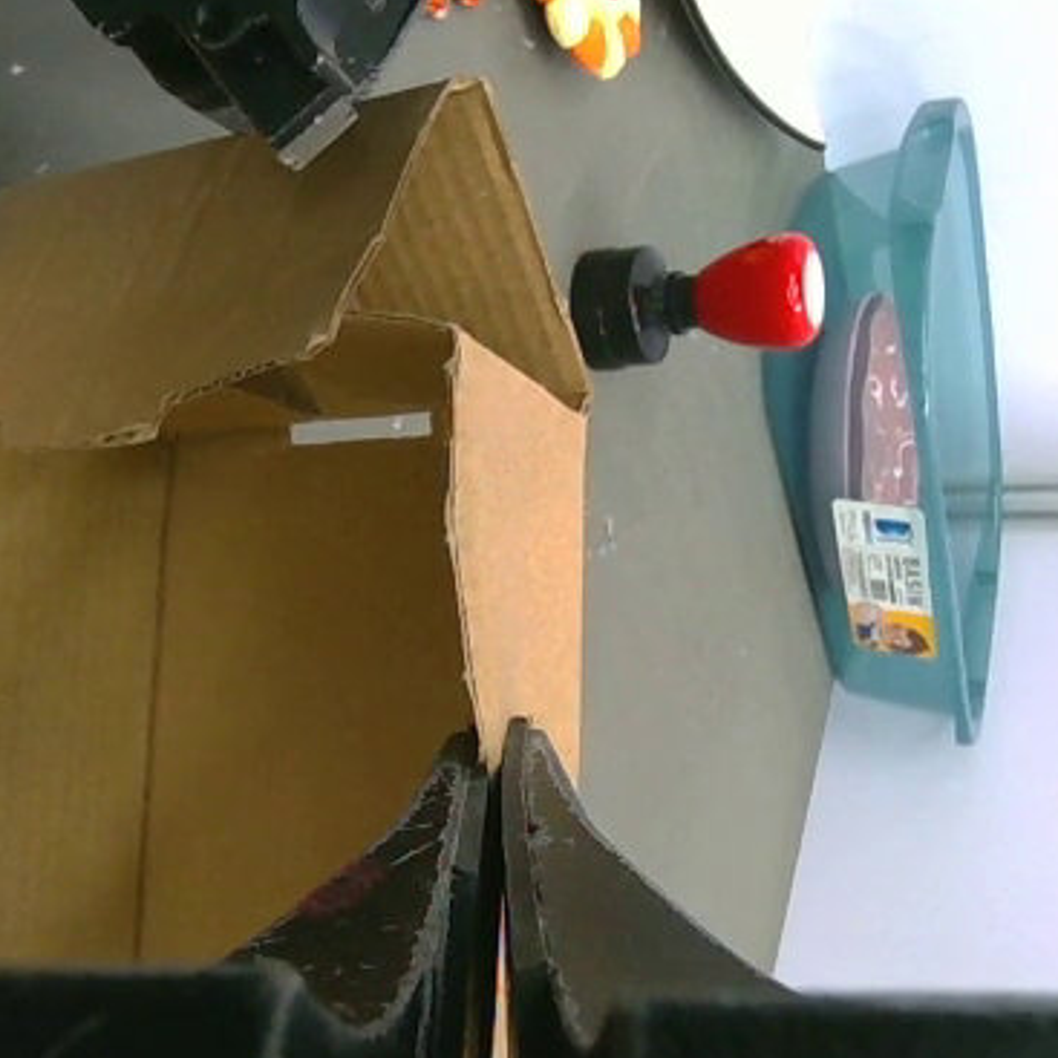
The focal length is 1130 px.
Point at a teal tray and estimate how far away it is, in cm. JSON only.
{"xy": [900, 229], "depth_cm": 52.6}
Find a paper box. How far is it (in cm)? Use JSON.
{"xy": [73, 696], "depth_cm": 19.5}
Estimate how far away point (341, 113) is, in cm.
11.9
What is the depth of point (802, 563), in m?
0.652
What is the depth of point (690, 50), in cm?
47.0
